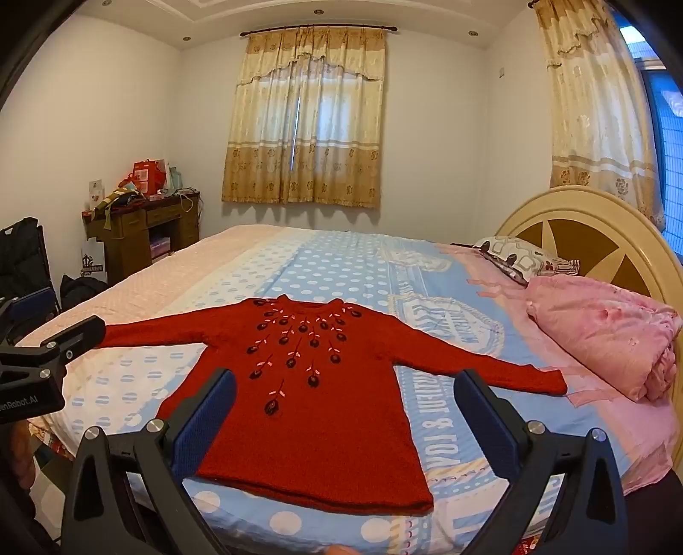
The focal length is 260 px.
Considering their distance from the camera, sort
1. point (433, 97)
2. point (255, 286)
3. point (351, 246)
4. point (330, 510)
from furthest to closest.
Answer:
point (433, 97) > point (351, 246) > point (255, 286) > point (330, 510)

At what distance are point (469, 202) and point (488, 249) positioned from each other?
1.128 meters

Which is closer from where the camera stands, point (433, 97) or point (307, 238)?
point (307, 238)

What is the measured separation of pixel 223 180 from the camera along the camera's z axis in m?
2.226

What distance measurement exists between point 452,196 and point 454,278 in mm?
1551

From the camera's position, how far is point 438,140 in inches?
76.84

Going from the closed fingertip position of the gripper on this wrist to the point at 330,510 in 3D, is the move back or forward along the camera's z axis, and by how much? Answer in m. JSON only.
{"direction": "forward", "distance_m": 0.069}

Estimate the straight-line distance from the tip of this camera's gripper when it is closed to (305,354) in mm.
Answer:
362

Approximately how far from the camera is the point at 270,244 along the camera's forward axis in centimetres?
113.4

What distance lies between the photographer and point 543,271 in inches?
35.13

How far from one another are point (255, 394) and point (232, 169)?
2.399 meters

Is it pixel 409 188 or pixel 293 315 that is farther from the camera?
pixel 409 188

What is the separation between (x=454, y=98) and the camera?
1759 millimetres

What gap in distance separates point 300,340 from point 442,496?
1.282 ft

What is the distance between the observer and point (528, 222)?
1293 mm

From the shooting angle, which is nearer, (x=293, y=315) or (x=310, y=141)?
(x=293, y=315)

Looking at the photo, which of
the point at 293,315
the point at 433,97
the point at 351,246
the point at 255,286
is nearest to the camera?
the point at 293,315

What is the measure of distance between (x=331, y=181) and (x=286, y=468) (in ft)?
7.390

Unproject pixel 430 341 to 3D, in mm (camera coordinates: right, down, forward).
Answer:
(192, 103, 547)

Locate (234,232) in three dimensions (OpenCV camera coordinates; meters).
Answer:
(-0.617, -0.351, 1.374)

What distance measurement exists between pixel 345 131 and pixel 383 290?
6.041 feet

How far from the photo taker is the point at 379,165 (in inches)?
82.06

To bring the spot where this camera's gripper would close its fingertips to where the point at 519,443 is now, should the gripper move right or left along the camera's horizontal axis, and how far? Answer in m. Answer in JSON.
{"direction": "right", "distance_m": 0.052}

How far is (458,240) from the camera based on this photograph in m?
2.286

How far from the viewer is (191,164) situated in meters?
2.158

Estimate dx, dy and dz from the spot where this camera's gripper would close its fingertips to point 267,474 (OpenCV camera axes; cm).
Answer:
(-8.4, 16.2, 10.0)

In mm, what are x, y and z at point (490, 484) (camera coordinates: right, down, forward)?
(175, 226, 212)
